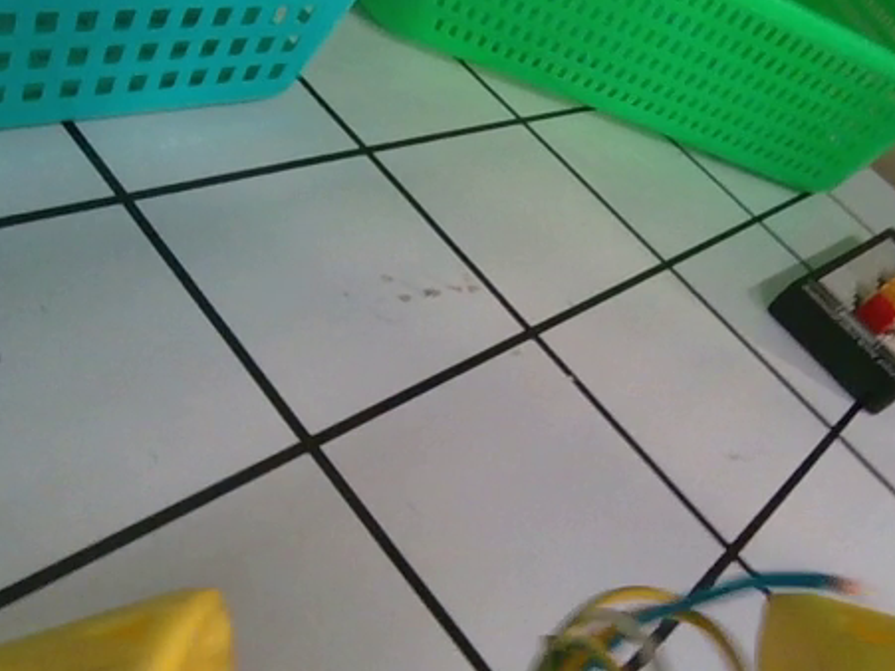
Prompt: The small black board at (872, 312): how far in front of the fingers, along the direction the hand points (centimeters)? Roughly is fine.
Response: About 26 cm.

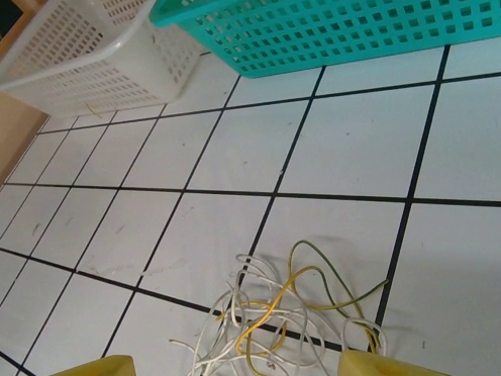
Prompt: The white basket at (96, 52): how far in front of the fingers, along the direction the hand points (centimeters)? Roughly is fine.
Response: About 34 cm.

